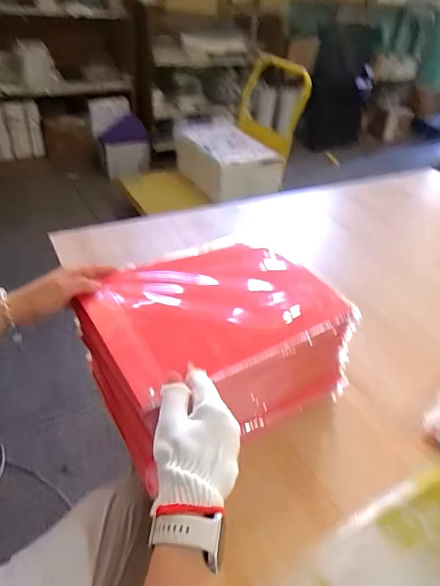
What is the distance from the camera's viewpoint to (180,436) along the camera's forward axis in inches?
14.32

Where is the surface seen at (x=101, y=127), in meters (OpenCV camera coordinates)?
(-0.746, -1.048, 2.702)

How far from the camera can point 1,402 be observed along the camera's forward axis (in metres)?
1.434

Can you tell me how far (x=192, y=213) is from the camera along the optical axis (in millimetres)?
1017

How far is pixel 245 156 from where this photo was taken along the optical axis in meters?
2.256

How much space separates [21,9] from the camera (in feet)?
7.422

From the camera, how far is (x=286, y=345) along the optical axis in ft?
1.584

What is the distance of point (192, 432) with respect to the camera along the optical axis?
14.41 inches

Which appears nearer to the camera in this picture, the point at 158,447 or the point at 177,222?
the point at 158,447

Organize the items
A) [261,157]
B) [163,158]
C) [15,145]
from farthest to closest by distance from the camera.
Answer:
[163,158], [15,145], [261,157]

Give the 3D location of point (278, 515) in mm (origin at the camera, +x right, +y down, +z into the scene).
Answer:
(70, 267, 514)

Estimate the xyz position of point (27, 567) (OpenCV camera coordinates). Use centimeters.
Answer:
(-23.0, 33.0, 51.3)

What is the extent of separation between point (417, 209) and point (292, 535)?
0.862 m

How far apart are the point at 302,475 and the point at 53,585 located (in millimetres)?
317

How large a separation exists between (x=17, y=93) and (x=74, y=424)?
1862mm

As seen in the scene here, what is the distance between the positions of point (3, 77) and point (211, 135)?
1.148 metres

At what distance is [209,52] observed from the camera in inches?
97.33

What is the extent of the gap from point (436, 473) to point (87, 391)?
1.182 metres

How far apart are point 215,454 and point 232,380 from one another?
11.1 centimetres

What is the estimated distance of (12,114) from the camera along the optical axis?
7.873ft

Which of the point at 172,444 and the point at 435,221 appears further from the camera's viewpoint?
the point at 435,221

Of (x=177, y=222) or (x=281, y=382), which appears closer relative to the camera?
(x=281, y=382)

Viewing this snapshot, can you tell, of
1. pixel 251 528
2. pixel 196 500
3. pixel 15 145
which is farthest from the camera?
pixel 15 145
